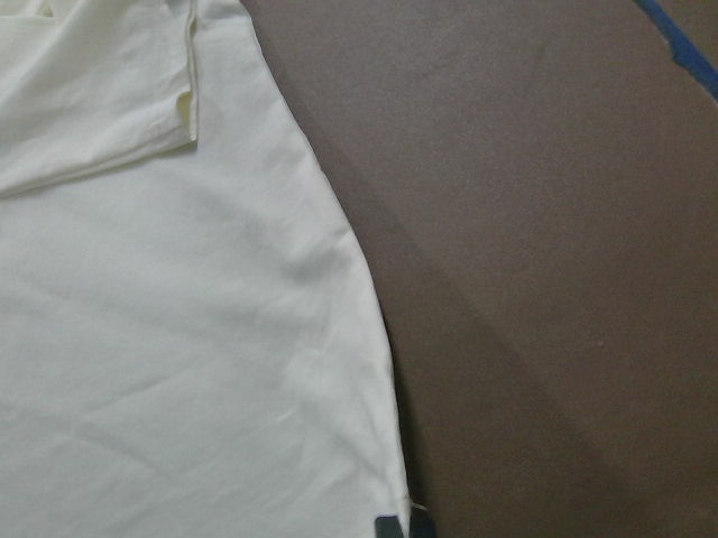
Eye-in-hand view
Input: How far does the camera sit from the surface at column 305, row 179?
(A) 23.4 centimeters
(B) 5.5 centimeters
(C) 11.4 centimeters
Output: (A) 23.4 centimeters
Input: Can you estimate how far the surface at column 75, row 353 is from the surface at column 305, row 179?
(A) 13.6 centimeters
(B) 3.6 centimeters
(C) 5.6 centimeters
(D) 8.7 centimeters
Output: (A) 13.6 centimeters
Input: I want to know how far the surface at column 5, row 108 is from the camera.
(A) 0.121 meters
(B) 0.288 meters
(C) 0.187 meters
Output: (B) 0.288 meters
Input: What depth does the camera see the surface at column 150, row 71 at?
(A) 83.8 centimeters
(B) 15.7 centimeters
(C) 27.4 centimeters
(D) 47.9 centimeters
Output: (C) 27.4 centimeters
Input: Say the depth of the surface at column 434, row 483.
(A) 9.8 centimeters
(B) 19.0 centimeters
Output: (B) 19.0 centimeters
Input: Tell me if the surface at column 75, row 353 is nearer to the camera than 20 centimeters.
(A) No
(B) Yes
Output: (A) No
